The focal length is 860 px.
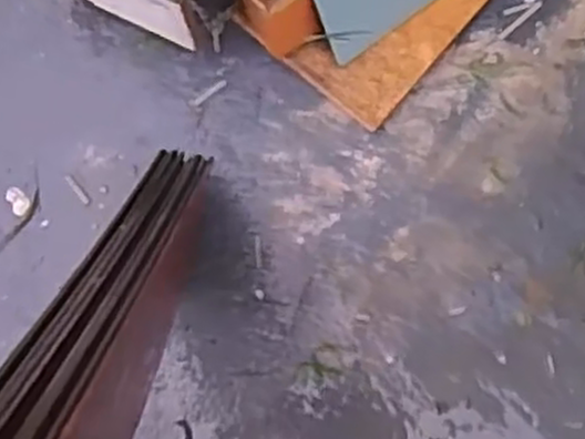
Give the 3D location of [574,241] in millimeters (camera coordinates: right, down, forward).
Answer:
(439, 34, 1328)

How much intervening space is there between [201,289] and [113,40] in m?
0.429

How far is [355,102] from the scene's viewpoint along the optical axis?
1342 mm

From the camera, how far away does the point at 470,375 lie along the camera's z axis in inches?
51.17

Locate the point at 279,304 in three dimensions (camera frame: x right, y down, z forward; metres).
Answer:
(-0.019, 0.130, 1.322)

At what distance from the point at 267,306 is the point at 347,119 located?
320 mm

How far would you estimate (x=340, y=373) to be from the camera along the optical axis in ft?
4.284

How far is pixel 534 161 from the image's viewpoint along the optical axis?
1347 millimetres

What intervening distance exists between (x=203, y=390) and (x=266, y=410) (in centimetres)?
10.1

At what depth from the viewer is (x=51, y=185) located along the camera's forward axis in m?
1.358

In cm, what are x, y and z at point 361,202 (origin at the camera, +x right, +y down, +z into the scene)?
(10.9, -2.7, 134.8)

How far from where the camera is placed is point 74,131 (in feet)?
4.466

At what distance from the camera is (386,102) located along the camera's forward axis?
1.344 m

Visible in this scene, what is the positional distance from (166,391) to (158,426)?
5.2 cm

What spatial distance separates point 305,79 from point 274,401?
504 mm

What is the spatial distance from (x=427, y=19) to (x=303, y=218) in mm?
371

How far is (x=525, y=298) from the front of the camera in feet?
4.323

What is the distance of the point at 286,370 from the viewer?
1311mm
